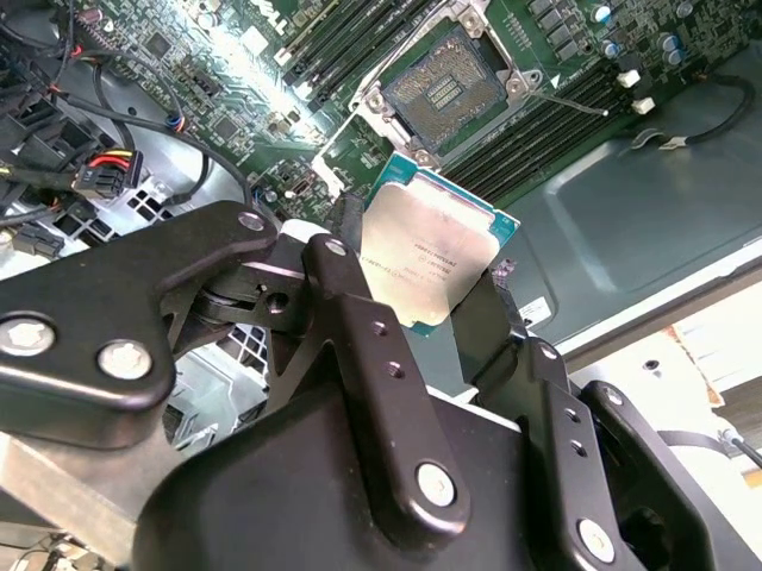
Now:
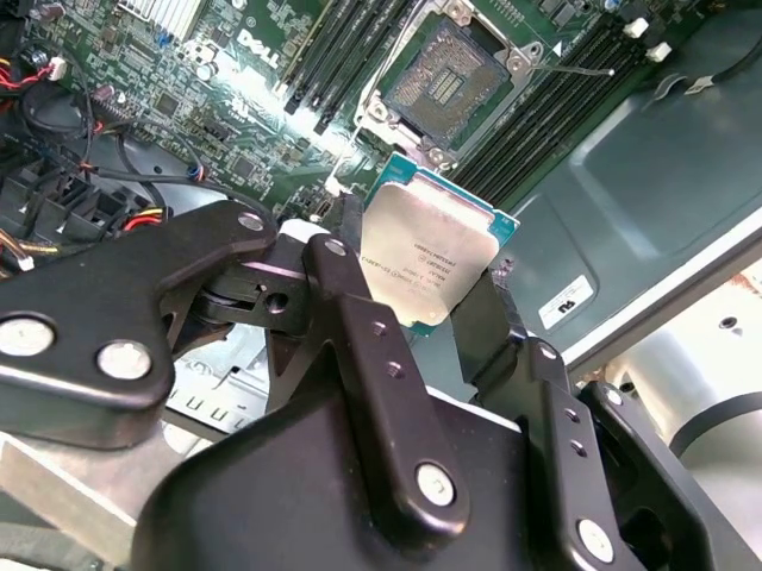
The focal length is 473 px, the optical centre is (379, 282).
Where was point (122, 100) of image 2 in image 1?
[108, 29]
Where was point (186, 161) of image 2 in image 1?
[166, 108]
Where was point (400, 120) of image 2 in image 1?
[394, 115]
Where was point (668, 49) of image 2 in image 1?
[652, 104]
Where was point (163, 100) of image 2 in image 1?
[155, 39]
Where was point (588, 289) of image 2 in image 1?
[547, 311]
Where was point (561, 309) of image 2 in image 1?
hidden
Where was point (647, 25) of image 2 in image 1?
[638, 78]
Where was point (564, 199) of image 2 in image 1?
[535, 223]
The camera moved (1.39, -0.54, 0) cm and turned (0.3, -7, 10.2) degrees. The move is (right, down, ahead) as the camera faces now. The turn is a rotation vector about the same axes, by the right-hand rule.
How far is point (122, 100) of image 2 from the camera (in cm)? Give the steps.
Same point in image 1: (108, 29)
Lens distortion: small
Corrected for the turn = (108, 29) rotated by (-0.3, 7, -10.2) degrees = (144, 92)
Parallax in x = 144 - 122 = 22 px
Pixels from centre = 144 - 379 = -235 px
Depth = (focal length * move right - pixels from centre * move ahead) / parallax = (473 * 1.39 - (-235) * 0) / 22 = (657.47 - 0) / 22 = 657.47 / 22 = 29.9 cm
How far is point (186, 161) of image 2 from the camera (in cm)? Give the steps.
Same point in image 1: (166, 108)
Lens distortion: small
Corrected for the turn = (166, 108) rotated by (-0.3, 7, -10.2) degrees = (207, 153)
Parallax in x = 207 - 186 = 21 px
Pixels from centre = 207 - 379 = -172 px
Depth = (focal length * move right - pixels from centre * move ahead) / parallax = (473 * 1.39 - (-172) * 0) / 21 = (657.47 - 0) / 21 = 657.47 / 21 = 31.3 cm
